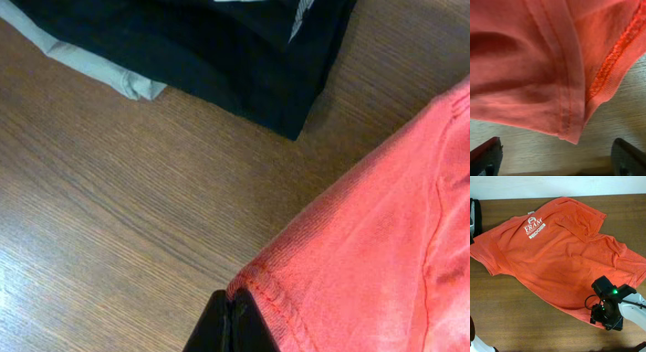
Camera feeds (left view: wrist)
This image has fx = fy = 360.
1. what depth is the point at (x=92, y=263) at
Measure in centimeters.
28.8 cm
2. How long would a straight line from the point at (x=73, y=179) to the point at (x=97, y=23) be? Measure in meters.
0.120 m
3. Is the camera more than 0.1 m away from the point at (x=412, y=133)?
yes
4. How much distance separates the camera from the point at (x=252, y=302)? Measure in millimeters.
83 mm
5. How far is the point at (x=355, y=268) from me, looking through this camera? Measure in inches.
10.1 in
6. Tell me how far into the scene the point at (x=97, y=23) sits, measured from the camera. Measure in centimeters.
24.4 cm
